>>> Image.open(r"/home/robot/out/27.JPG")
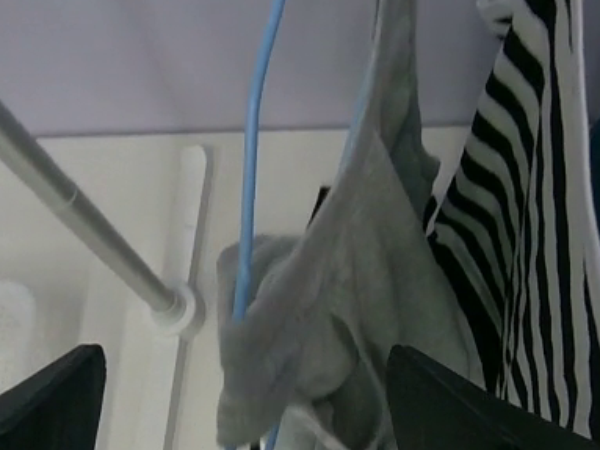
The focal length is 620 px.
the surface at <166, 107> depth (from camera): 26.0 inches
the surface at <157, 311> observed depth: 22.0 inches
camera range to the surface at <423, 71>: 22.9 inches
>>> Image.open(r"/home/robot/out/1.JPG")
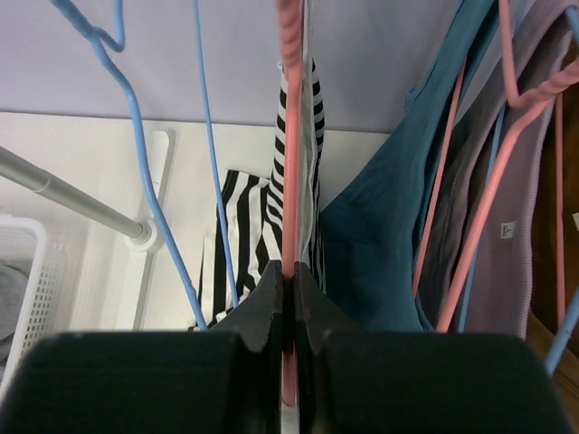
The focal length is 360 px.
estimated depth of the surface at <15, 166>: 11.6 inches
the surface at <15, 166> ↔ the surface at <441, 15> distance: 16.9 inches
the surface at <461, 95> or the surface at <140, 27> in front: The surface at <461, 95>
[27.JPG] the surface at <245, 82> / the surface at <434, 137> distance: 7.9 inches
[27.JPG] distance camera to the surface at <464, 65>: 22.4 inches
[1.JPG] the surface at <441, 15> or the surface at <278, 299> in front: The surface at <278, 299>
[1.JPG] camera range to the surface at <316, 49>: 16.9 inches
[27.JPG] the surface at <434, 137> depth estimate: 25.6 inches
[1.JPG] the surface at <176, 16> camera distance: 15.7 inches
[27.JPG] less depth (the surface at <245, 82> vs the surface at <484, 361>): The surface at <484, 361>
